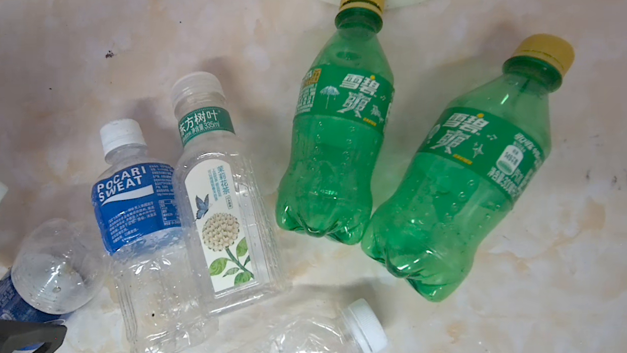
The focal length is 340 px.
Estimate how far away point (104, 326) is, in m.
0.294
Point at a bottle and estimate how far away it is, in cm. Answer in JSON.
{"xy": [484, 150], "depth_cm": 18.5}
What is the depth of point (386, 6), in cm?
25.6
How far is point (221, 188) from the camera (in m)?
0.218
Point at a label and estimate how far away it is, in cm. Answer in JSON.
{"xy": [133, 198], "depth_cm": 22.9}
